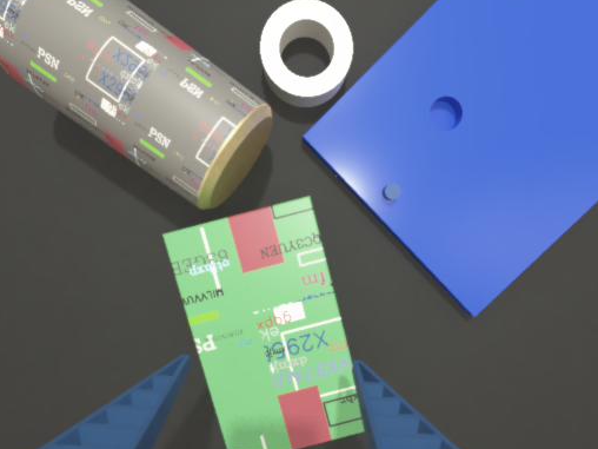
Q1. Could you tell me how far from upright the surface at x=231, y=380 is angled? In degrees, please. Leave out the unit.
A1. 90

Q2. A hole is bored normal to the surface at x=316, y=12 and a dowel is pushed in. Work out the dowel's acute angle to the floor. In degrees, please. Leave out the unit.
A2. 90

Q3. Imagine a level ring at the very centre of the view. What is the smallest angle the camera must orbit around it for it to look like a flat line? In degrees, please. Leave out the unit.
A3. 88

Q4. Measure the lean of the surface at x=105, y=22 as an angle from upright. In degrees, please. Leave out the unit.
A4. 66

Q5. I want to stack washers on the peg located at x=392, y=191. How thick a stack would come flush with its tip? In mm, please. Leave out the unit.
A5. 7

